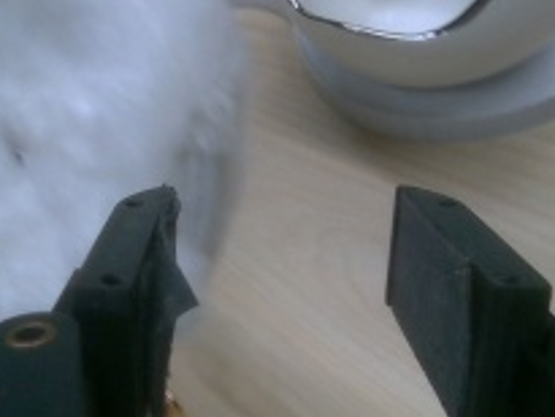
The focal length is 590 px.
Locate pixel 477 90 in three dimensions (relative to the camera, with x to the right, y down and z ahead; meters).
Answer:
(0.087, -0.052, 0.265)

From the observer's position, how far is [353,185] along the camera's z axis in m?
0.277

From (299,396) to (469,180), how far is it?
0.117 metres

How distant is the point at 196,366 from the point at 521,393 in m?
0.195

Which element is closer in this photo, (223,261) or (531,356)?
(531,356)

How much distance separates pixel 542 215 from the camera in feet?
0.798

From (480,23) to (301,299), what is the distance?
0.421 feet

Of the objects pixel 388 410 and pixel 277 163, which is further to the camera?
pixel 277 163

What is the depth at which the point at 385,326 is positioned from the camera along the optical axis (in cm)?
23.9

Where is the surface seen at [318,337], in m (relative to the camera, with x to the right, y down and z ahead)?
(0.016, 0.053, 0.245)

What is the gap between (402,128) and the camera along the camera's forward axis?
10.98 inches

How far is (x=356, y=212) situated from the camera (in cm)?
26.9

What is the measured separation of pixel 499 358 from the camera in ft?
0.244

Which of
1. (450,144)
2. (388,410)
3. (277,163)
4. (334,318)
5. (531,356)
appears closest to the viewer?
(531,356)

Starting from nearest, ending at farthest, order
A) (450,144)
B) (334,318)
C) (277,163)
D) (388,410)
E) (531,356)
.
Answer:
(531,356), (388,410), (334,318), (450,144), (277,163)

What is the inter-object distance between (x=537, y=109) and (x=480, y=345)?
0.688 ft

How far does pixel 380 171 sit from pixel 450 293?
199 mm

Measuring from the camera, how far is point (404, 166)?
273mm

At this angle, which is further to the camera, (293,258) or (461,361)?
(293,258)

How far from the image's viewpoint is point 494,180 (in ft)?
0.844

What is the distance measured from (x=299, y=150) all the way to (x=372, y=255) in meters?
0.070

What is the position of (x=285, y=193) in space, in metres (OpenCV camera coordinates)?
(0.003, -0.007, 0.285)

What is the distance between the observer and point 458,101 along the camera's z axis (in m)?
0.265
